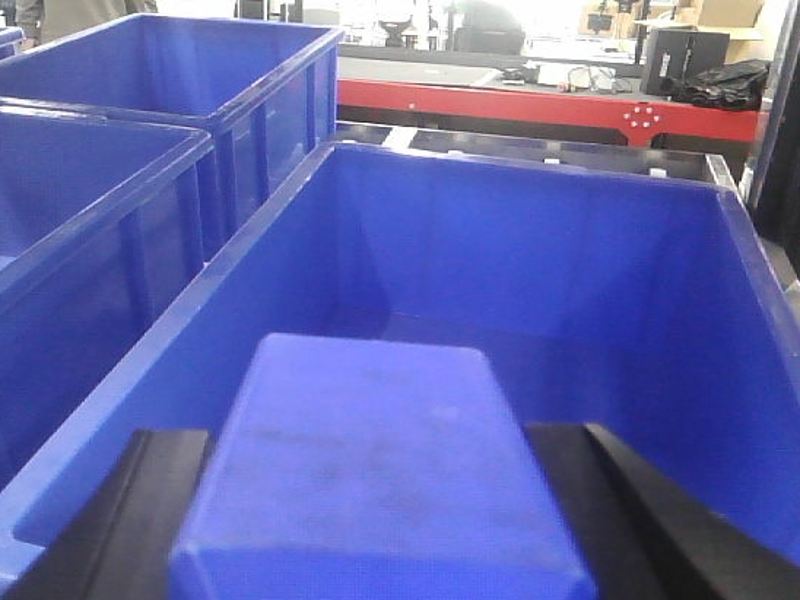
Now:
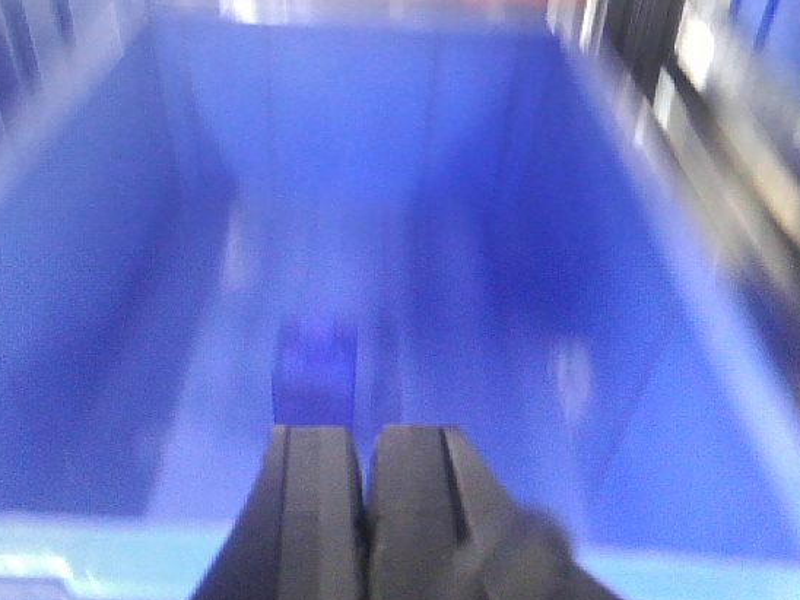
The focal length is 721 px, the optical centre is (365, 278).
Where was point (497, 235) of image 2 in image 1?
[639, 377]
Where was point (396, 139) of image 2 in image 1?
[544, 274]
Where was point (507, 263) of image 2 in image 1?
[649, 406]
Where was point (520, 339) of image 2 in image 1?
hidden
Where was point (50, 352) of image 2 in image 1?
hidden
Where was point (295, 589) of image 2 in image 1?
on the gripper
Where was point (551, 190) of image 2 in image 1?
[699, 340]
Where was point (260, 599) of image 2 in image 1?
on the gripper
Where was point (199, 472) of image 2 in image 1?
hidden
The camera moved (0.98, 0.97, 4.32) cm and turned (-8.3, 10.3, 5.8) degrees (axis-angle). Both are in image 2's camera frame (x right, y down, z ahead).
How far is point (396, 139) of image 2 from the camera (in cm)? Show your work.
In image 1: (544, 274)
Lens distortion: small
With the camera's turn undone = (544, 274) rotated by (8.3, -10.3, -5.8) degrees = (406, 159)
Parallax in y = 159 - 139 = 20 px
Pixels from centre = 159 - 278 = -119 px
Depth = (focal length * move down - pixels from centre * move ahead) / parallax = (721 * 0.97 - (-119) * 4.32) / 20 = (699.37 - (-514.08)) / 20 = 1213.45 / 20 = 60.7 cm
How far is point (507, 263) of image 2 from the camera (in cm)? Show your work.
In image 1: (649, 406)
Lens distortion: small
With the camera's turn undone = (649, 406) rotated by (8.3, -10.3, -5.8) degrees = (511, 275)
Parallax in y = 275 - 263 = 12 px
Pixels from centre = 275 - 278 = -3 px
Depth = (focal length * move down - pixels from centre * move ahead) / parallax = (721 * 0.97 - (-3) * 4.32) / 12 = (699.37 - (-12.96)) / 12 = 712.33 / 12 = 59.4 cm
